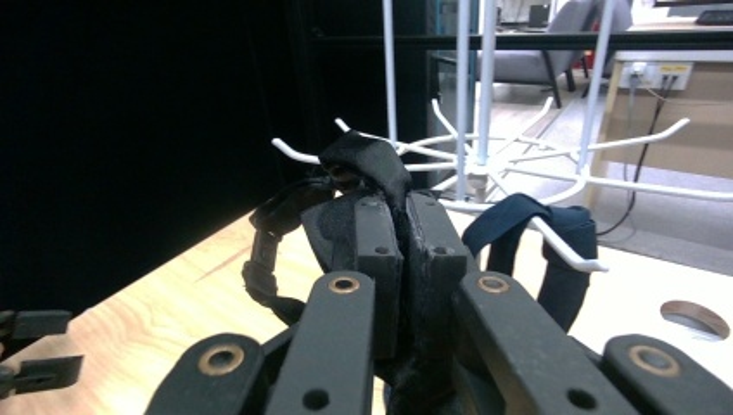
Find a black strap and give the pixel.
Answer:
(367, 163)

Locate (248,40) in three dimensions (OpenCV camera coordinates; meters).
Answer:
(-0.393, -0.556, 1.250)

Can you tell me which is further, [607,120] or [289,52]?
[289,52]

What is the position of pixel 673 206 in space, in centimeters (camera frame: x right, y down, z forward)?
(132.4, -0.2, 160.4)

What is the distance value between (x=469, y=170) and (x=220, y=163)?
1.19 meters

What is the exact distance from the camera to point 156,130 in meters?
1.04

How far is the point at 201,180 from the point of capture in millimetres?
1193

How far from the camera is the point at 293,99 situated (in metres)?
1.47

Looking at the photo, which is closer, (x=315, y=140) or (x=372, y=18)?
(x=372, y=18)

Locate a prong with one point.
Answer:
[296, 154]

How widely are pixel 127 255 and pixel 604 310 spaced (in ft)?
3.67

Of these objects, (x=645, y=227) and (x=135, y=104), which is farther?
(x=645, y=227)

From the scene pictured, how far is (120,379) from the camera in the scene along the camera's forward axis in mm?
341

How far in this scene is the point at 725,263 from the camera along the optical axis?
1.29 meters

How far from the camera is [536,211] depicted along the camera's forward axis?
134 millimetres

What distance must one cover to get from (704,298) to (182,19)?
1.25m

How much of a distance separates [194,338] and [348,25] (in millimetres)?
1267

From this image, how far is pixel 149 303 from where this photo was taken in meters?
0.43

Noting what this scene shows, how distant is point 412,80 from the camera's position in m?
1.40
